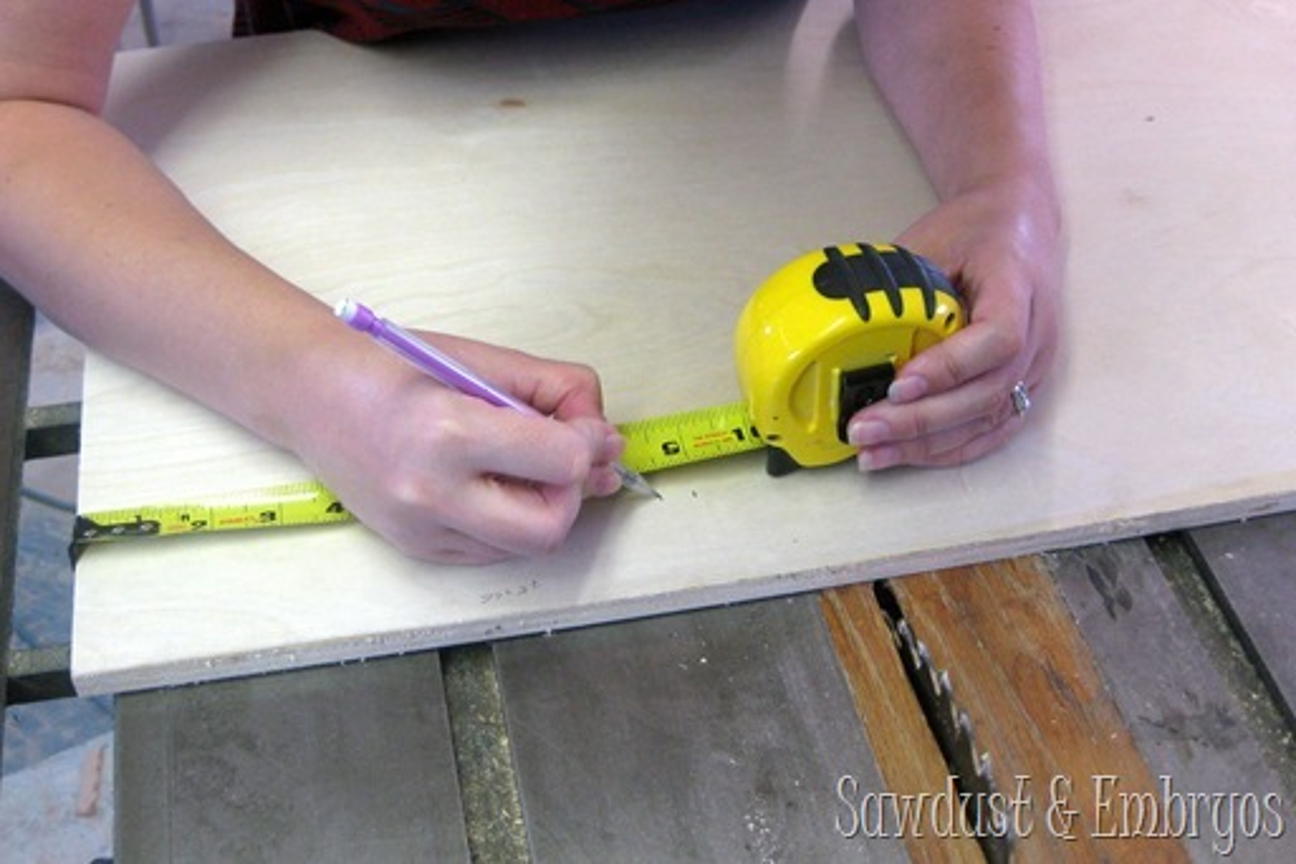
### So how far is the point at column 731, row 483 from the yellow tape measure at pixel column 779, row 375 in centimeters?
5.8 centimeters

### So how far is the point at column 594, row 274 from the point at column 246, row 701 in centimeters?
24.4 centimeters

### Tell me how far into the scene the yellow tape measure at pixel column 779, row 375 sits, measured from the camera. Use centimeters.
78.7 centimeters

